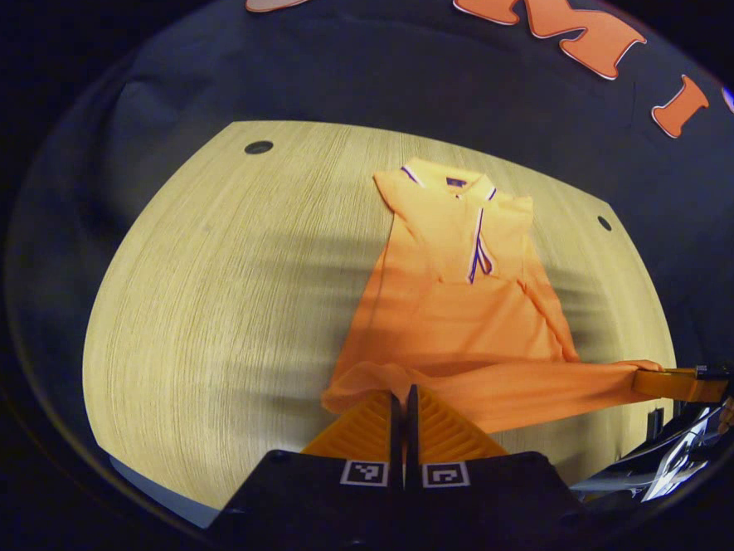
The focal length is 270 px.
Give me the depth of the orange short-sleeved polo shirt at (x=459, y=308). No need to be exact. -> 30 cm
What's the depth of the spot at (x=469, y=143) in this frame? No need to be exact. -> 52 cm
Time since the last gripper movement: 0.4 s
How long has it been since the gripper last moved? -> It has been 0.4 seconds since the gripper last moved.
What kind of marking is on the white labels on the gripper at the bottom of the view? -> Black-and-white square marker patterns
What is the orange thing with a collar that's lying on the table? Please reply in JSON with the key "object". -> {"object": "polo shirt"}
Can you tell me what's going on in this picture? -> Two robot grippers are handling the bottom edge of an orange garment laid out on a wooden table, with large orange letters on the dark surface beyond it.
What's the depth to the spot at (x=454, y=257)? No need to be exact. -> 34 cm
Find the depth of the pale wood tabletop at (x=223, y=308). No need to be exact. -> 27 cm
